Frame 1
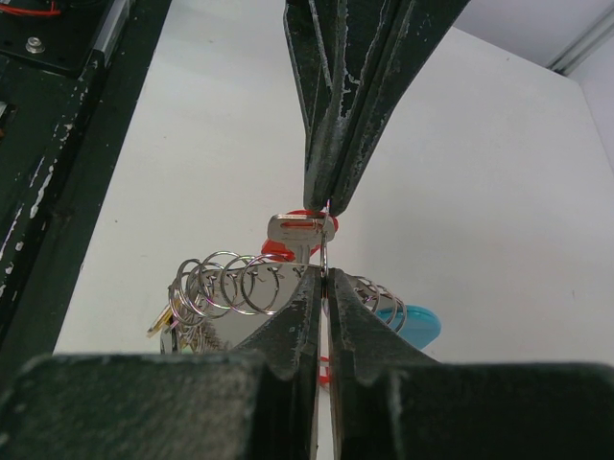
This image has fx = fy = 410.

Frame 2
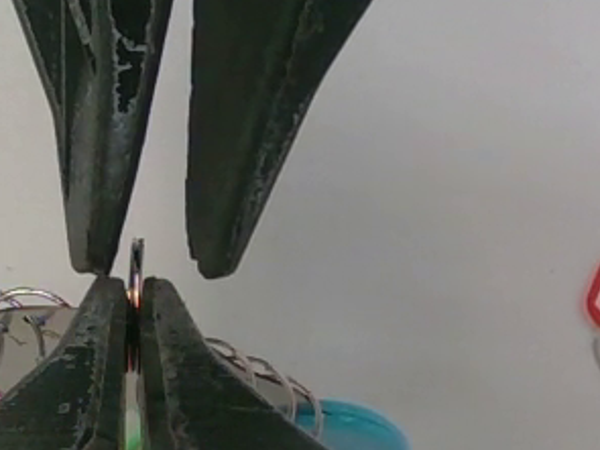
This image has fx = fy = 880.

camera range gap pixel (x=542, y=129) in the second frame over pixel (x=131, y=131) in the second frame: 15.0 inches
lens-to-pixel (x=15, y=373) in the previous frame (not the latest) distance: 10.8 inches
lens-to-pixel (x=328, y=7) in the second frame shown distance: 5.2 inches
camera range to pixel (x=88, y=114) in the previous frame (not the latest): 14.8 inches
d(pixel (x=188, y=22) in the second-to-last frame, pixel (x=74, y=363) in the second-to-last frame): 19.6 inches
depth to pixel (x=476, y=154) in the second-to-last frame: 21.1 inches
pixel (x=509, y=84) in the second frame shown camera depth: 20.2 inches
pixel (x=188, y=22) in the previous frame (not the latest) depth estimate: 18.0 inches
